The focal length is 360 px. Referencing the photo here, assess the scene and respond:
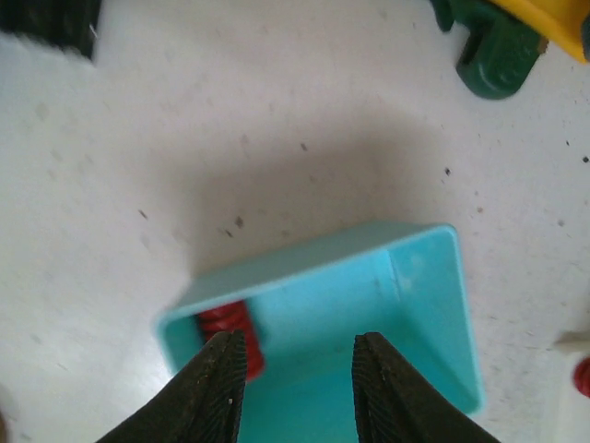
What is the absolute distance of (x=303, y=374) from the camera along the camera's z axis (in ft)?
0.800

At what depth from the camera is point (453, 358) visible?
207 mm

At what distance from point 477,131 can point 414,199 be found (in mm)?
63

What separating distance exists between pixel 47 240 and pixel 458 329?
9.25 inches

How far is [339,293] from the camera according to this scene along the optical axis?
0.239 m

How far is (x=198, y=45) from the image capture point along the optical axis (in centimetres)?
20.0

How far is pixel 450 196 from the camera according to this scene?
245 millimetres

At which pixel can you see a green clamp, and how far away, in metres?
(492, 55), 0.210 metres

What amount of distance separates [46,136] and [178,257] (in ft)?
0.316

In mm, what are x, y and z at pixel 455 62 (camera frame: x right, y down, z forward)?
(100, -106, 230)

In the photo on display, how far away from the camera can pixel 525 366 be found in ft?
0.930

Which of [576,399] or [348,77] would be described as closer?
[348,77]

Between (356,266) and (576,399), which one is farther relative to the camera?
(576,399)

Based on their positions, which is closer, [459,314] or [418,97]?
[459,314]

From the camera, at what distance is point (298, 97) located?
215 millimetres

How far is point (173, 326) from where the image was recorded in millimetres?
162

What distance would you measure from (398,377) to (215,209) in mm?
169

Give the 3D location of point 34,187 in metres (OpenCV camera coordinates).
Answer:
(-0.147, -0.021, 0.196)

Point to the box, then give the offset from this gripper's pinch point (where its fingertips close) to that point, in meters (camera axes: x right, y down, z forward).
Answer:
(415, 276), offset (0.070, -0.003, 0.125)
